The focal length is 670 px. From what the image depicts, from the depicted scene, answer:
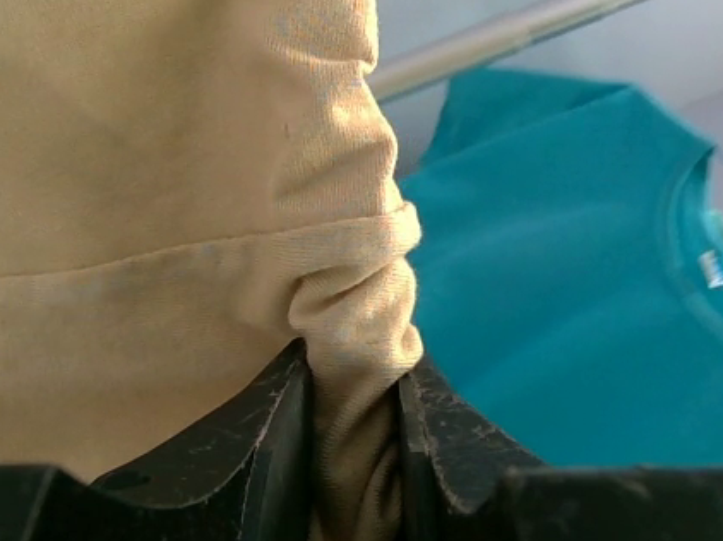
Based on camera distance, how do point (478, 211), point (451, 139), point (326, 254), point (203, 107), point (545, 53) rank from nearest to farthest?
1. point (326, 254)
2. point (203, 107)
3. point (478, 211)
4. point (451, 139)
5. point (545, 53)

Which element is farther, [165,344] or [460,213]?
[460,213]

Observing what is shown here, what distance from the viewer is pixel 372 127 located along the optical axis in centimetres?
11.7

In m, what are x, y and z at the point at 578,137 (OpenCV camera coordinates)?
(0.188, -0.115, 0.576)

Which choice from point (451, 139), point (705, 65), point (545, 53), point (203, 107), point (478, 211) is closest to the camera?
point (203, 107)

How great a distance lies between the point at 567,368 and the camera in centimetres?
50.6

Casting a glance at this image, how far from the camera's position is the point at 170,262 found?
143mm

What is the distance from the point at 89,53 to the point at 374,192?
68mm

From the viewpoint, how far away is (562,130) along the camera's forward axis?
0.581 meters

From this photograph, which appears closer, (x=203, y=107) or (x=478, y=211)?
(x=203, y=107)

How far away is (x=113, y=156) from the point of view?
0.144 m

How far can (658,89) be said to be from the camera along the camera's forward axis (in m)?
0.882

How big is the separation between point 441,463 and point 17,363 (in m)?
0.113

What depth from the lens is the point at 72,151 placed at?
14.4cm

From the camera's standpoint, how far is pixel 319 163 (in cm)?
11.6

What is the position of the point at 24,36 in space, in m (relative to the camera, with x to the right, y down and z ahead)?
(-0.068, -0.047, 0.138)

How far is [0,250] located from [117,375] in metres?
0.038

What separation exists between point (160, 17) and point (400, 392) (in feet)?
0.286

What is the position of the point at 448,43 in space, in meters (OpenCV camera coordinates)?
(0.050, -0.130, 0.384)

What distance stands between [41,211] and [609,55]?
79.8cm

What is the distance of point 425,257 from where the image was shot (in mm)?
575

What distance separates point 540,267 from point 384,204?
446mm

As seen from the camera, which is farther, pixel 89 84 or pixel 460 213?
pixel 460 213
